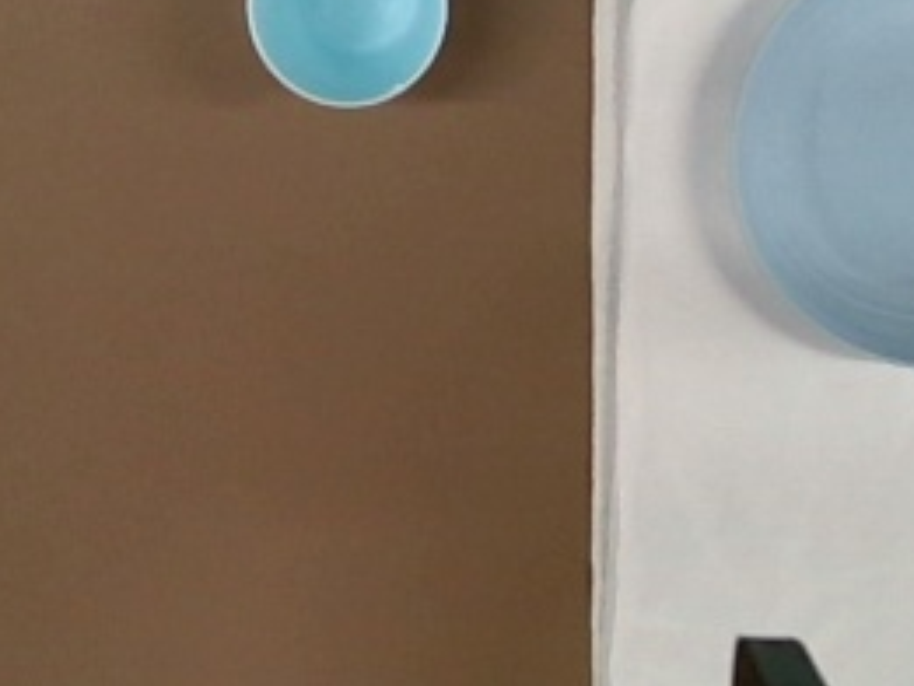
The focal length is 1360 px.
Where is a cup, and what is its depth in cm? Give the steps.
Position in the image: (344, 1)
Edge pixels: (246, 8), (449, 8)
Size in pixels = 449 - 246 = 203 px
Real size ≈ 8.3 cm
Distance = focal length * real size / size in pixels = 1360 * 8.3 / 203 = 55.6 cm
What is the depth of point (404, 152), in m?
0.610
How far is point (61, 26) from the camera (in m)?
0.601
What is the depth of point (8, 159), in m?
0.612
